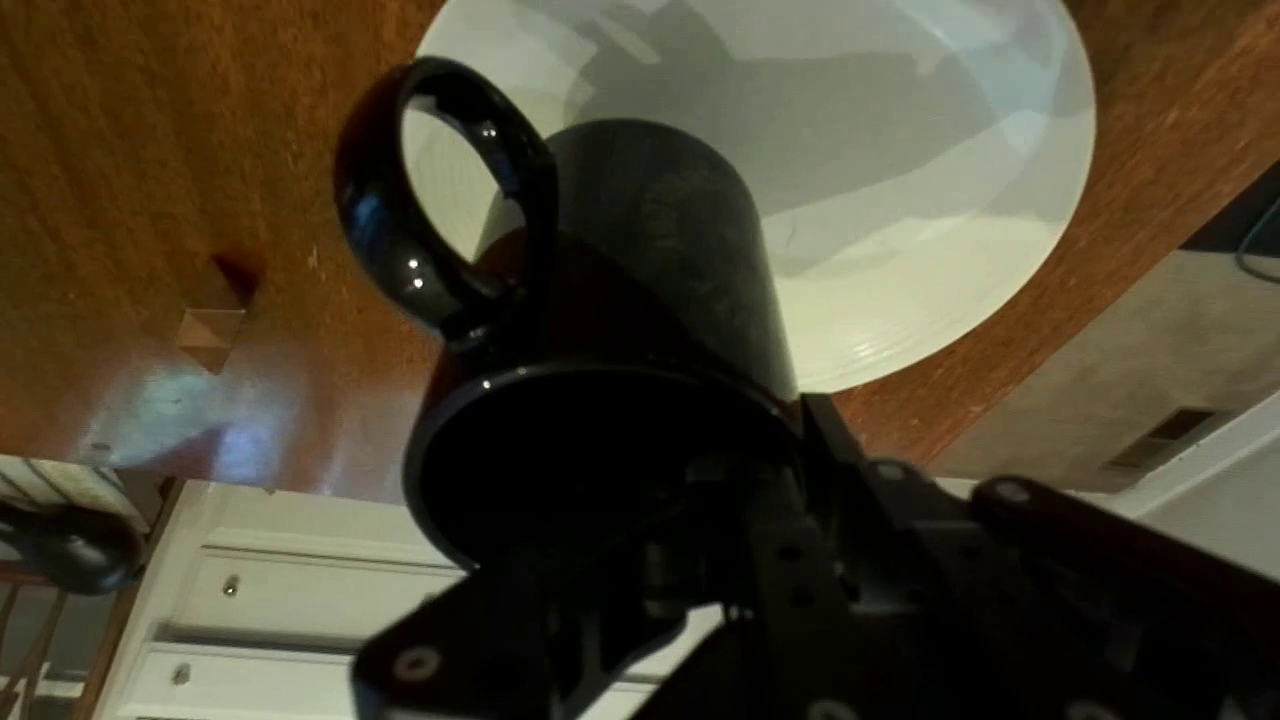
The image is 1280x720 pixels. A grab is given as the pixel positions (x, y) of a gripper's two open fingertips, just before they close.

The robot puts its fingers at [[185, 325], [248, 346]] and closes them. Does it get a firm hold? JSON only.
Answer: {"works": true}

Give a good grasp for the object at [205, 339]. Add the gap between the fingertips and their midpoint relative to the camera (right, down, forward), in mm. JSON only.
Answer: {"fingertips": [[167, 292], [268, 328]], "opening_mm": 43, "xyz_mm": [-197, -24, 340]}

